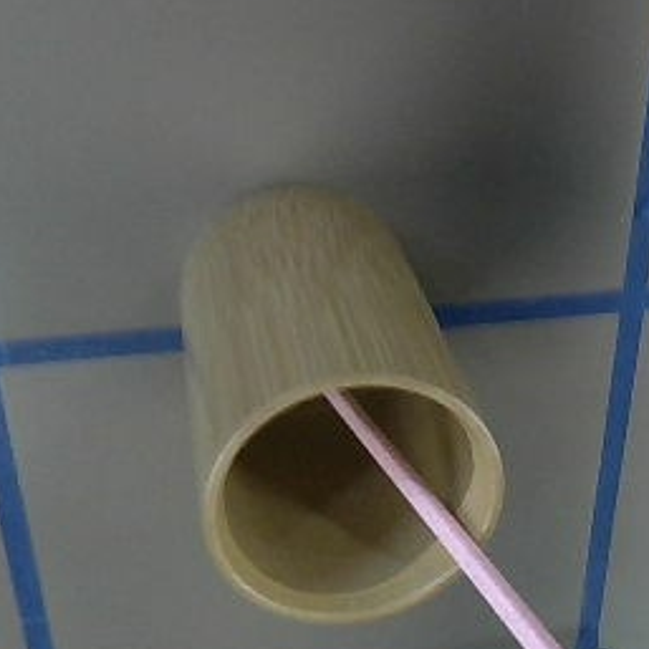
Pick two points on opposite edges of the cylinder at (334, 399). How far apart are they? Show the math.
Physical size ~ 7.5 cm
Edges: (197, 466), (445, 347)
Apparent size = sqrt((445 - 197)**2 + (466 - 347)**2) = 275 px
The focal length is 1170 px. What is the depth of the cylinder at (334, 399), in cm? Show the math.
Depth = focal length * physical size / apparent size = 1170 * 7.5 / 275 = 31.9 cm
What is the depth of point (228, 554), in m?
0.314
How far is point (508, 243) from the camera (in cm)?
42.4
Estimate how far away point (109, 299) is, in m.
0.398
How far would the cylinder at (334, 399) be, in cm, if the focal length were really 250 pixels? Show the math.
Depth = focal length * physical size / apparent size = 250 * 7.5 / 275 = 6.8 cm
